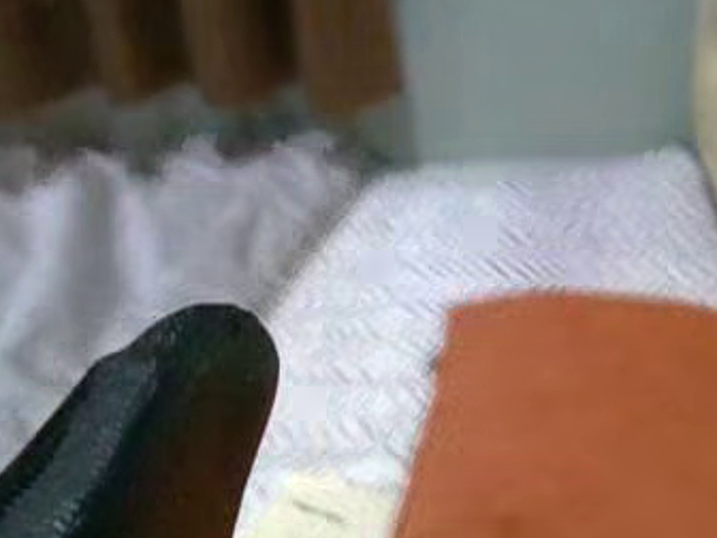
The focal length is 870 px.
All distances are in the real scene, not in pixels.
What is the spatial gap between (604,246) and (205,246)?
0.395 meters

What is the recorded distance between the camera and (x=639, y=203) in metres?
0.892

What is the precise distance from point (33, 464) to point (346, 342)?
0.672 meters

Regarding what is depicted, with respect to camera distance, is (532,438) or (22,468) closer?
(22,468)

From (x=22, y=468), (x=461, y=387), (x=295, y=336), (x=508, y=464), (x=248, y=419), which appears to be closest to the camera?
(x=22, y=468)

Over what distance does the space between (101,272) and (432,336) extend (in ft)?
1.132

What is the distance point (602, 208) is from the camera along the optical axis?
894 mm

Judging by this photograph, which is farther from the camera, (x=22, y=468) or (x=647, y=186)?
(x=647, y=186)

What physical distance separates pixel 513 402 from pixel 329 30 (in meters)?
0.591

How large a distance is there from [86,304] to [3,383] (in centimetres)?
13.3

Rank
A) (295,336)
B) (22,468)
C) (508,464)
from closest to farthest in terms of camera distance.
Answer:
(22,468), (508,464), (295,336)

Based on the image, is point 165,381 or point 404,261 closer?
point 165,381

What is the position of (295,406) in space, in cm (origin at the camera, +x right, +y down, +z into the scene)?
(-4.7, 10.5, 66.7)

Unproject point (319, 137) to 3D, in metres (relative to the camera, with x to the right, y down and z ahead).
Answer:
(-0.046, -0.162, 1.074)

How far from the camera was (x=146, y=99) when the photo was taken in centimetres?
105.6

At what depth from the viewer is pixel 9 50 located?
1013mm

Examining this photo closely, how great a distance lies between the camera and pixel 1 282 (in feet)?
2.889

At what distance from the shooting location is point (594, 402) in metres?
0.440

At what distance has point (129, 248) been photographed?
91.5 centimetres

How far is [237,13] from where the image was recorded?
97.8 cm

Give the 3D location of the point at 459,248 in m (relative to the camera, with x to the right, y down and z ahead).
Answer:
(0.103, -0.021, 0.865)

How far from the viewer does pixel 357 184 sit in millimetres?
1017
